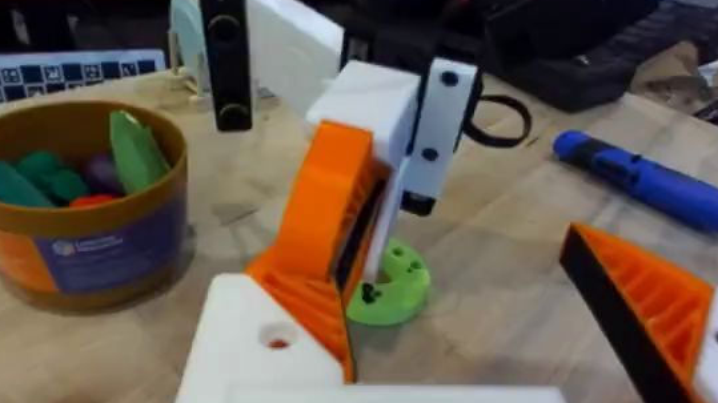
How far away from the viewer does the spot at pixel (641,133) sit in mm?
Answer: 743 millimeters
How far away from the viewer does the screwdriver @ (646,180) sit in mm?
Answer: 546 millimeters
How far away from the viewer does the bucket @ (68,222) sit in mm?
Answer: 270 millimeters
How far away from the viewer does the spot at pixel (673,373) sit in mm?
Answer: 110 millimeters
How far away from the viewer does the spot at pixel (686,383) sit in mm?
Answer: 106 millimeters
How far away from the viewer does the spot at pixel (509,365) sit in mm?
Answer: 350 millimeters
does the camera sit more than 250 millimeters from the spot at pixel (454,160)
(yes/no)
Answer: yes
